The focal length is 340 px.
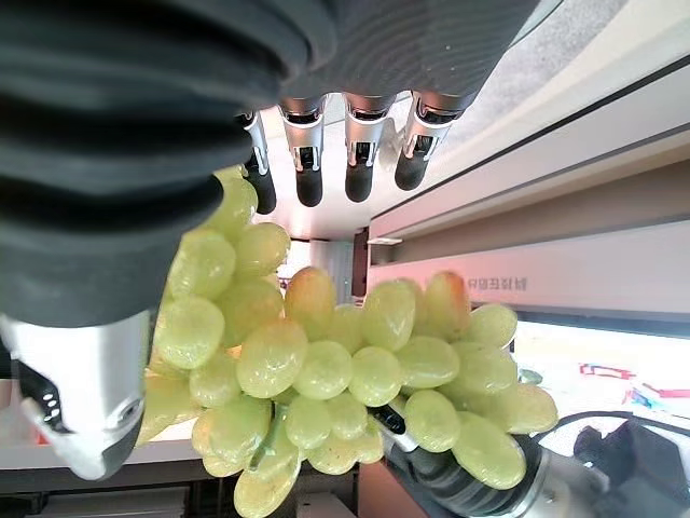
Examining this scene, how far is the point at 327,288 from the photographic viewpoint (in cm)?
13.9

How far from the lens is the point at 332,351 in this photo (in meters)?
0.125

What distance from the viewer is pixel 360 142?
0.158m

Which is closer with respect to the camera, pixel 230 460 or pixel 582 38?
pixel 230 460

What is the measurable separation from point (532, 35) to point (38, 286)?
54.36 inches

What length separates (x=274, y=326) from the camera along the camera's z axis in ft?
0.395

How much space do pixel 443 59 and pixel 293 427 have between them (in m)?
0.119

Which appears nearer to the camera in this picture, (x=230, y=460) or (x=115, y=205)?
(x=115, y=205)

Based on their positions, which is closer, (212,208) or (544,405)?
(212,208)

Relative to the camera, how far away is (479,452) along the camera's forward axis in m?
0.139

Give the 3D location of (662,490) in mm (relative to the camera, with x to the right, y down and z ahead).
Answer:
(152, 97, 153)

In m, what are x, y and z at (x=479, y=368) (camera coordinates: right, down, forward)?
(0.068, 0.041, 0.155)

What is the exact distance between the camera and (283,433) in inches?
5.03

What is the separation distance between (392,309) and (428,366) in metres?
0.030

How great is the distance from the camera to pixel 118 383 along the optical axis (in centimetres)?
6.6

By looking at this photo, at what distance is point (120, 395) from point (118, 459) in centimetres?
2.0

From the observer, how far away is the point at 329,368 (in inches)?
4.78

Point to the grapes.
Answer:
[356,368]
